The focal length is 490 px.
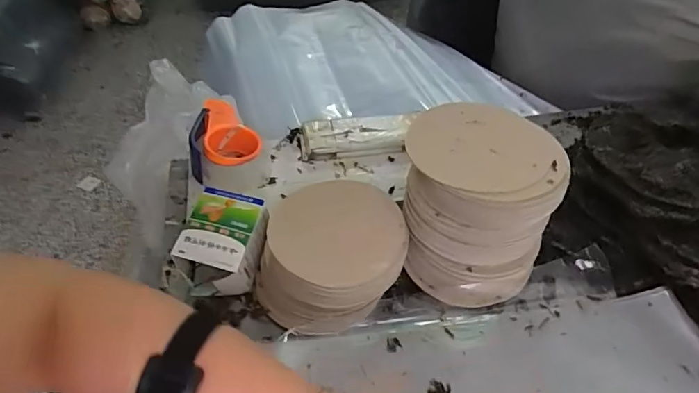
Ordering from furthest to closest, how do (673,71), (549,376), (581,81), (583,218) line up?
(581,81)
(673,71)
(583,218)
(549,376)

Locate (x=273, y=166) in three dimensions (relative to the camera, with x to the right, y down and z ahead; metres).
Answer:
(-0.112, -0.044, 0.720)

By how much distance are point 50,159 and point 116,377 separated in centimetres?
165.5

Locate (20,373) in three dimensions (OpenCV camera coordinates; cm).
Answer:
(-19.9, 10.7, 29.7)

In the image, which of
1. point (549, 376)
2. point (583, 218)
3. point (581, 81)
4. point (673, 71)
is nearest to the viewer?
point (549, 376)

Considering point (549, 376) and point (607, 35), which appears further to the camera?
point (607, 35)

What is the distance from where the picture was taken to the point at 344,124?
75.6cm

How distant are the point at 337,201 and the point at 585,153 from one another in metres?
0.34

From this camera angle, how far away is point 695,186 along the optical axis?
0.58 meters

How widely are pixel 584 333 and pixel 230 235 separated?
419mm

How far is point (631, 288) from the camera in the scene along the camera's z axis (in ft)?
1.97

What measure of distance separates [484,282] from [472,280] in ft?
0.04

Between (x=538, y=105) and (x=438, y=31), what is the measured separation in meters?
0.58

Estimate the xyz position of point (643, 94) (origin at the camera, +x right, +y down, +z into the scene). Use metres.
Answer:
(0.547, -0.189, 0.910)

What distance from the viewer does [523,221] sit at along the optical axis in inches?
19.52

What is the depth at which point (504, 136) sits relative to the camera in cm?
54.3

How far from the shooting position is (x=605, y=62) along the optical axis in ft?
3.10

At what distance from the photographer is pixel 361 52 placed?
44.08 inches

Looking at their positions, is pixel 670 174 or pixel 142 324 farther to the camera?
pixel 670 174

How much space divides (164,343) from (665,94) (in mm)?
932

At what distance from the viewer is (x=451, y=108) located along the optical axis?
1.953 feet

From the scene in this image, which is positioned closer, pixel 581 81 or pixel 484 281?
pixel 484 281

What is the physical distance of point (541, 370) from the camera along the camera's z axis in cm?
52.0
